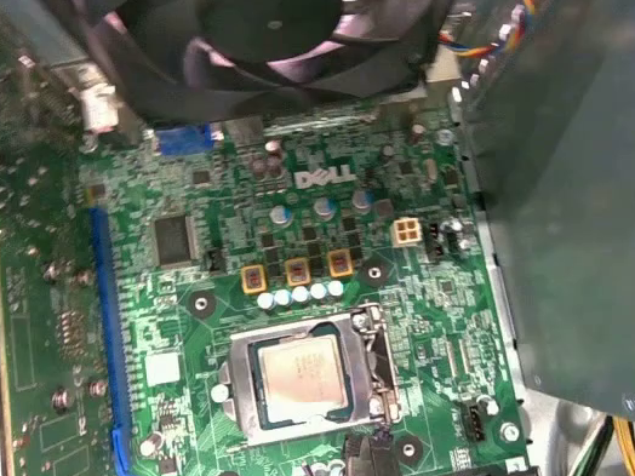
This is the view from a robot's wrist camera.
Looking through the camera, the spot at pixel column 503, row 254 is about 21.1 centimetres away.
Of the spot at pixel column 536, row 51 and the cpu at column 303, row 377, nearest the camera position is the spot at pixel column 536, row 51.
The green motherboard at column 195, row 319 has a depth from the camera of 20.5 centimetres.
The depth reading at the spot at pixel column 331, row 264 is 20.1 centimetres.
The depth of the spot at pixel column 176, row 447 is 19.5 centimetres.
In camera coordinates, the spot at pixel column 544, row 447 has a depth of 20.4 centimetres.
